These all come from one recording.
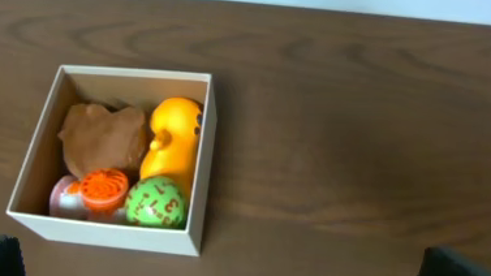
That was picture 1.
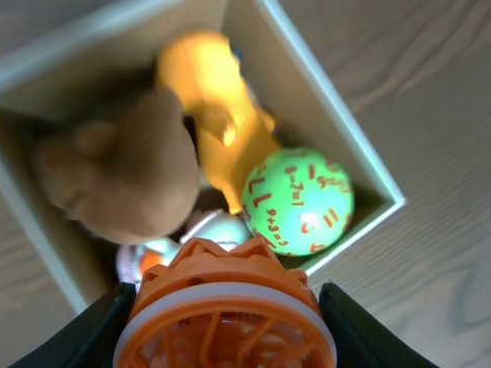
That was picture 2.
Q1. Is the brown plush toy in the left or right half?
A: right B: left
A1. B

